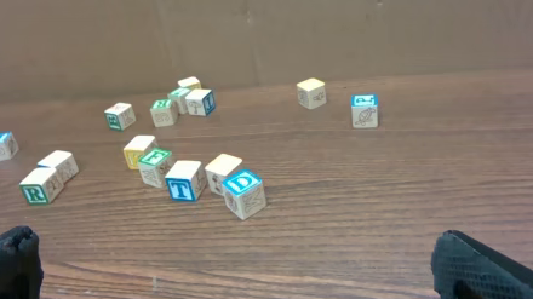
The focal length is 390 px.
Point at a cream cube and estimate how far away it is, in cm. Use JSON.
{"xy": [227, 162], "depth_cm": 40.8}
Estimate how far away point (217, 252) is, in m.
0.341
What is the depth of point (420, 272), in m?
0.288
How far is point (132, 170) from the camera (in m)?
0.487
